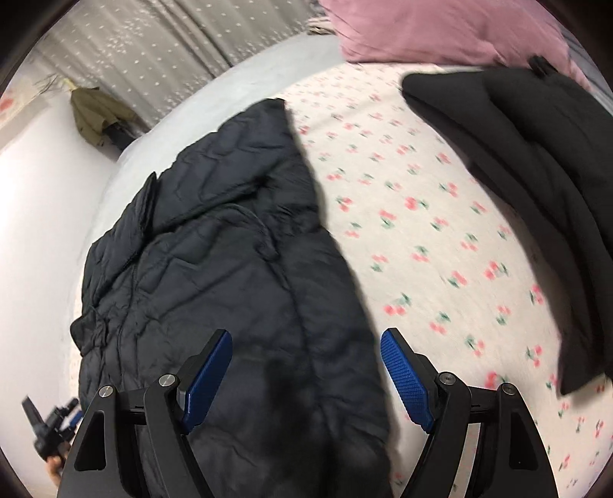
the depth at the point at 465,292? roughly 15.0 centimeters
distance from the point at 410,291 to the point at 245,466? roughly 18.7 centimeters
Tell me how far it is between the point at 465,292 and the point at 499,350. roughly 5.3 centimeters
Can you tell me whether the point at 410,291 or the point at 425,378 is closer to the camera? the point at 425,378
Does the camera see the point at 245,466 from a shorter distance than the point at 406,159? yes
